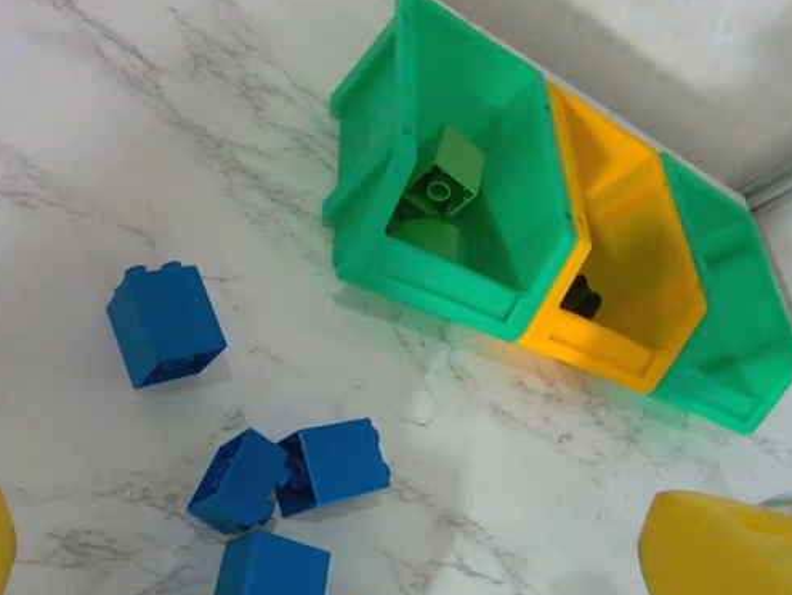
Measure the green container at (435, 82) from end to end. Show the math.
True size ≈ 17.2 cm
Endpoints: (332, 105), (570, 251)
Apparent size = √((570 - 332)² + (251 - 105)²) = 279 px
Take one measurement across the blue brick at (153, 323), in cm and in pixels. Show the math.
True size ≈ 4.2 cm
Endpoints: (115, 337), (211, 304)
Apparent size = √((211 - 115)² + (337 - 304)²) = 102 px
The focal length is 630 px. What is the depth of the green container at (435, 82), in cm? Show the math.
Distance = focal length · true size / apparent size = 630 · 17.2 / 279 = 38.8 cm
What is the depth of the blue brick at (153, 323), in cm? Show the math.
Distance = focal length · true size / apparent size = 630 · 4.2 / 102 = 25.9 cm
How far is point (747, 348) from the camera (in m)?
0.476
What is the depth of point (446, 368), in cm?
36.3
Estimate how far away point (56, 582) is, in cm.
21.7
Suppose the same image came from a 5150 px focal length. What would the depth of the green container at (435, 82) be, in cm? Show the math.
Distance = focal length · true size / apparent size = 5150 · 17.2 / 279 = 317.5 cm
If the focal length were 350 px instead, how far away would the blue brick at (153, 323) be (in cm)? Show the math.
Distance = focal length · true size / apparent size = 350 · 4.2 / 102 = 14.4 cm
